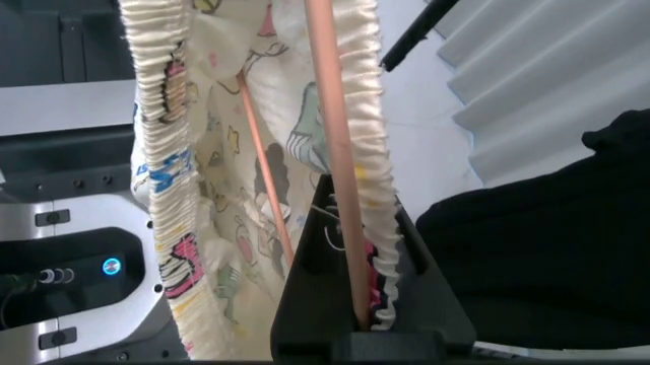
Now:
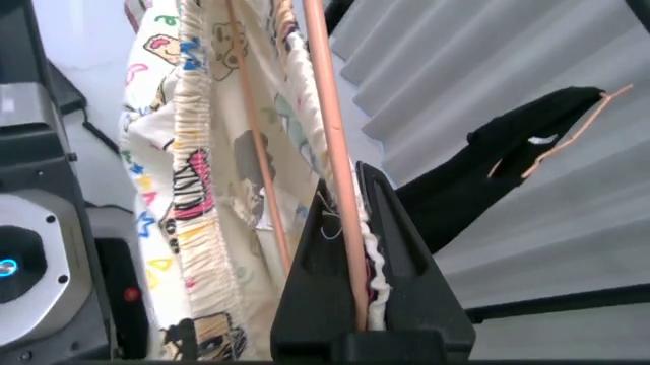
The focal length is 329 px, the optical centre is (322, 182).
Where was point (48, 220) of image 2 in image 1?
[148, 226]
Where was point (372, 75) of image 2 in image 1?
[473, 58]
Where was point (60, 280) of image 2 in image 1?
[156, 289]
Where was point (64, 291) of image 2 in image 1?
[159, 300]
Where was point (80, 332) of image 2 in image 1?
[170, 341]
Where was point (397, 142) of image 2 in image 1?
[492, 136]
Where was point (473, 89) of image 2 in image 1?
[604, 85]
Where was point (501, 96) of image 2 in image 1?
[644, 98]
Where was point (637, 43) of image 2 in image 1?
out of view
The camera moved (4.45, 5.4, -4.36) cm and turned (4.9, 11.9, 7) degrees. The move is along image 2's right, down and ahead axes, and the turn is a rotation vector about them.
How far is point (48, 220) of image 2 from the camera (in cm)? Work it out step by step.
In image 1: (148, 226)
Lens distortion: small
Without the rotation = (148, 226) rotated by (-4.9, -11.9, -7) degrees = (54, 293)
Shift in y = 293 - 220 = 73 px
Pixels from centre = 293 - 182 = 111 px
Depth = (focal length · move down - pixels from centre · move ahead) / shift = (329 · 5.4 - 111 · (-4.36)) / 73 = (1776.6 - (-483.96)) / 73 = 2260.56 / 73 = 31.0 cm
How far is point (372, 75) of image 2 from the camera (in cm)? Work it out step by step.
In image 1: (473, 58)
Lens distortion: small
Without the rotation = (473, 58) rotated by (-4.9, -11.9, -7) degrees = (381, 84)
Shift in x = 381 - 372 = 9 px, too small to triangulate
Depth ≈ 168.6 cm
